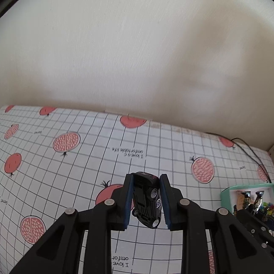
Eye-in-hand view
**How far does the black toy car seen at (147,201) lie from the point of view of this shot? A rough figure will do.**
Its depth is about 11 centimetres.

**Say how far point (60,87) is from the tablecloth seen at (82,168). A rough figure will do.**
Around 33 centimetres, point to point.

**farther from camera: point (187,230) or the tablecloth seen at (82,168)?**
That's the tablecloth seen at (82,168).

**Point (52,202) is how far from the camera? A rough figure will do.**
The camera is 18 centimetres from point (52,202).

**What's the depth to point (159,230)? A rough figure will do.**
Somewhere near 17 centimetres.

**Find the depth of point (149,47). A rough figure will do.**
It's roughly 26 centimetres from the lens.

